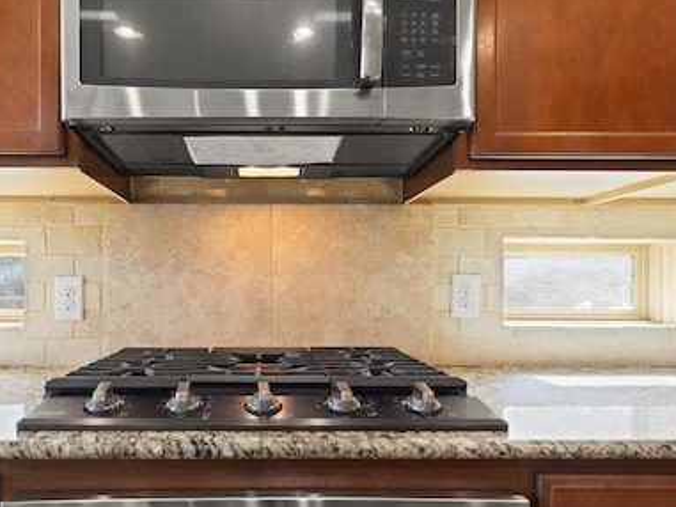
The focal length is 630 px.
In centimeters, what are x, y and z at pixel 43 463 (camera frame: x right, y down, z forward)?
(-44, 31, 88)

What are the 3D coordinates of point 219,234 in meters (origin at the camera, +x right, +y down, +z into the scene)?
(-0.31, -0.05, 1.61)

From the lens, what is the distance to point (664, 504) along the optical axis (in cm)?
98

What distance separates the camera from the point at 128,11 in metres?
1.16

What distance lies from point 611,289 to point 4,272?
1.66 metres

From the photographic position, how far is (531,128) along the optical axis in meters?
1.27

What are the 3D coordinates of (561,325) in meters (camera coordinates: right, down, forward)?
(0.58, 0.19, 1.73)

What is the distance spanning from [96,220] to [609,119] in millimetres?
1180

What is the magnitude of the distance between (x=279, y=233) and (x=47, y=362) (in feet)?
2.24

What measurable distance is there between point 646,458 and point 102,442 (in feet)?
2.65

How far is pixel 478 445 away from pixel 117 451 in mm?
530

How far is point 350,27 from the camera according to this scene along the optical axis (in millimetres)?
1199

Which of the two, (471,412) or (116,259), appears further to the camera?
(116,259)

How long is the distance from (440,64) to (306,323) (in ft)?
2.37

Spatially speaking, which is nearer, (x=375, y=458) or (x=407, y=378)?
(x=375, y=458)

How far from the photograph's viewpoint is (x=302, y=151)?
140cm

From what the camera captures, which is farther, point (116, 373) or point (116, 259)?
point (116, 259)

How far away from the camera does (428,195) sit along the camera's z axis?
1640 millimetres

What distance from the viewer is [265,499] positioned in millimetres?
906

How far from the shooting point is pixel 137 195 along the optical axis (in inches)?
62.6

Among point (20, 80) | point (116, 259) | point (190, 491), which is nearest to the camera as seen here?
point (190, 491)

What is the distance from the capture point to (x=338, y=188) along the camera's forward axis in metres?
1.66

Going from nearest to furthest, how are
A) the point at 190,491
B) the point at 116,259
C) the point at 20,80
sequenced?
1. the point at 190,491
2. the point at 20,80
3. the point at 116,259
